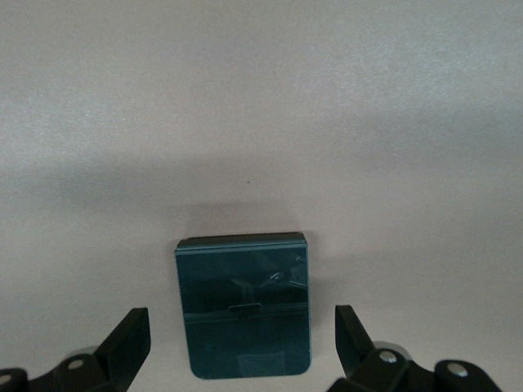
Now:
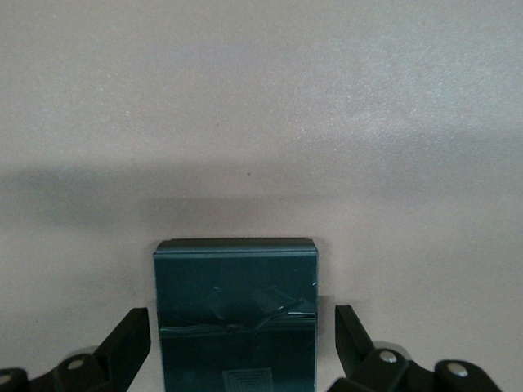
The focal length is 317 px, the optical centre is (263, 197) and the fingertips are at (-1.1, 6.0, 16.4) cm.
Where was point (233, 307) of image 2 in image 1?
[243, 295]
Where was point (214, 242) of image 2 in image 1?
[223, 239]
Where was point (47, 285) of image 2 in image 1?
[89, 278]
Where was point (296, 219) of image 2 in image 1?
[288, 217]
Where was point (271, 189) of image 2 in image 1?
[268, 194]
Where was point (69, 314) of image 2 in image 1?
[107, 302]
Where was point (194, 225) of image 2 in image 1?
[205, 226]
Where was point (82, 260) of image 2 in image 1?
[115, 257]
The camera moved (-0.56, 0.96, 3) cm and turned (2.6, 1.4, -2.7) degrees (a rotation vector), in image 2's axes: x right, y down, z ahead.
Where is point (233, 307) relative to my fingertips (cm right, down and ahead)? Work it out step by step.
Match in image 1: (243, 295)
Lens distortion: small
Without the rotation = (243, 295) rotated by (-2.6, -1.4, 2.7) degrees = (230, 310)
Shift in x = 230 - 233 = -3 px, too small to triangulate
Depth by eye: about 13.8 cm
Right of the camera = (x - centre x) * depth / focal length = (233 - 263) * 13.8 / 317 = -1.3 cm
Down from the camera = (y - centre y) * depth / focal length = (307 - 197) * 13.8 / 317 = 4.8 cm
From the fingertips = (right, down, depth) - fingertips = (-1.3, 4.8, 13.8) - (-1.1, 6.0, 16.4) = (-0.2, -1.2, -2.6) cm
Would closing now pinch that exact spot? maybe
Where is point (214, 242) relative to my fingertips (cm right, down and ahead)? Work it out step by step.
Match in image 1: (223, 239)
Lens distortion: small
Without the rotation = (223, 239) rotated by (-2.6, -1.4, 2.7) degrees = (213, 252)
Shift in y = 252 - 242 = 10 px
Pixels from centre = 252 - 197 = 55 px
Depth = (focal length * move down - pixels from centre * move ahead) / shift = (317 * 0.96 - 55 * 3) / 10 = (304.32 - 165) / 10 = 139.32 / 10 = 13.9 cm
Right of the camera = (x - centre x) * depth / focal length = (214 - 263) * 13.9 / 317 = -2.1 cm
Down from the camera = (y - centre y) * depth / focal length = (242 - 197) * 13.9 / 317 = 2.0 cm
From the fingertips = (right, down, depth) - fingertips = (-2.1, 2.0, 13.9) - (-1.1, 6.0, 16.4) = (-1.0, -4.0, -2.5) cm
Would closing now pinch that exact spot? no
